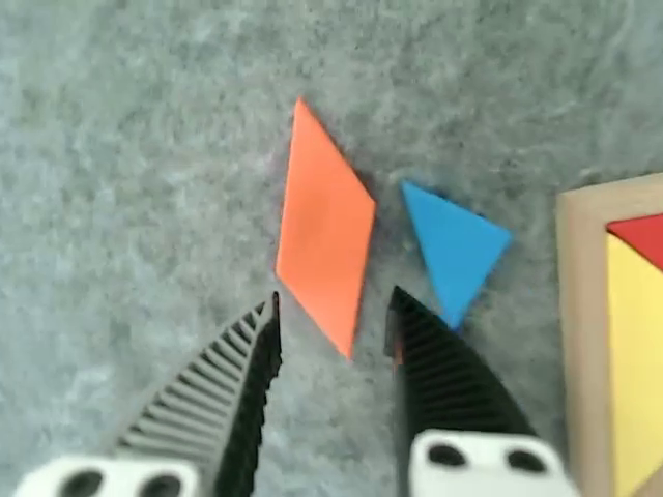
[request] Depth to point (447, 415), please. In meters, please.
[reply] 0.085 meters
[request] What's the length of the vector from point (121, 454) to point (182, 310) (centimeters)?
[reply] 6.8 centimeters
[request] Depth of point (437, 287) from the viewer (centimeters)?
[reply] 13.6 centimeters
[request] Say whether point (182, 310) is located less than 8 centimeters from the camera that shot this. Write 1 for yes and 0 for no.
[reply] 0
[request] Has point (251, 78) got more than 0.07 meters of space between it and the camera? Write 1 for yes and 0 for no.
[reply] 1
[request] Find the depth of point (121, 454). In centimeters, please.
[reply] 7.6 centimeters
